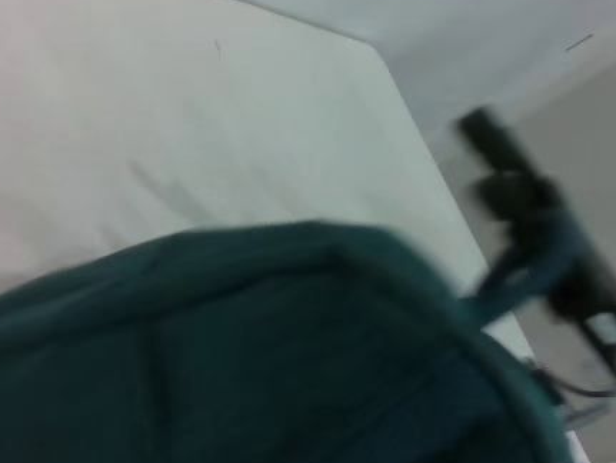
How far is the point at x=598, y=232 beyond the point at x=415, y=59 as seen from the camera in millimeters? No need to be exact. Write numbers in words. -> four hundred fifty-one millimetres
How far is the point at x=533, y=6 beyond the point at x=3, y=232 as seen from the camera in millimeters? No need to be exact. Write numbers in words. -> five hundred sixty-two millimetres
camera to the point at x=538, y=127 distance pls
I need it in millimeters. No need to be exact. Write numbers in words. -> one thousand four hundred forty-three millimetres
From the camera, how far is the point at x=550, y=23 in millimeters? No need to be exact. Write numbers in words. -> one thousand ten millimetres
Please report the distance between the lens and the point at x=460, y=189. I need it in millimeters. No need to be exact. Write numbers in words. -> one thousand five hundred twenty-three millimetres
